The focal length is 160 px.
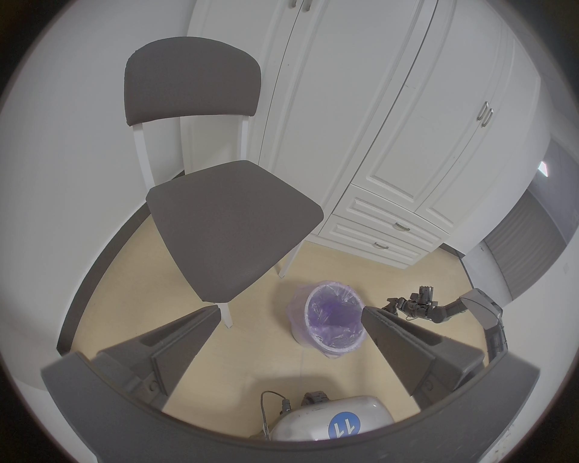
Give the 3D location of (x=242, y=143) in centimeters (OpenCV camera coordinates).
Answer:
(-17.0, -32.0, 50.8)

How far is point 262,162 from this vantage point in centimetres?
62.9

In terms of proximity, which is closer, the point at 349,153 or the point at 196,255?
the point at 196,255

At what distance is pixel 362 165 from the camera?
0.569 metres

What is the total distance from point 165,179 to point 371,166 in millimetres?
1134

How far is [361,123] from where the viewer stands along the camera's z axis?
1.498 feet

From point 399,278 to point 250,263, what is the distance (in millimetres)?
1153

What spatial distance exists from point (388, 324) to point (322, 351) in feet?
1.491

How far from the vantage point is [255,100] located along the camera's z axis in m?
0.406

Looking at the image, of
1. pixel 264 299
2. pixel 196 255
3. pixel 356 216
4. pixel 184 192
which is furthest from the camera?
pixel 356 216

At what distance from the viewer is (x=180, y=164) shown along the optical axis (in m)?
0.886

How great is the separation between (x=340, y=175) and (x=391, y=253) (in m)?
0.676

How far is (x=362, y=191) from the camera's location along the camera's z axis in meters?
0.651

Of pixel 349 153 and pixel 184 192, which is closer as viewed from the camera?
pixel 184 192

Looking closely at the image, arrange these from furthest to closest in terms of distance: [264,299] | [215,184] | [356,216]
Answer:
[356,216] > [264,299] > [215,184]

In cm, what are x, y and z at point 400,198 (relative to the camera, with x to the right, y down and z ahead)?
(52.8, -15.8, 63.5)

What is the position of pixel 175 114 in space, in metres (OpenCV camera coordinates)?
(-0.274, -0.283, 0.266)

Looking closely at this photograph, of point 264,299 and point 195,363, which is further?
point 264,299

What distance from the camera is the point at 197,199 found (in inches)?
13.45

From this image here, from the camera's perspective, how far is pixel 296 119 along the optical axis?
0.488 metres

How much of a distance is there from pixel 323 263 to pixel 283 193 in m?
0.563

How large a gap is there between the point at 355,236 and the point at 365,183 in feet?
1.112

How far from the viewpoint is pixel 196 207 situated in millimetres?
325
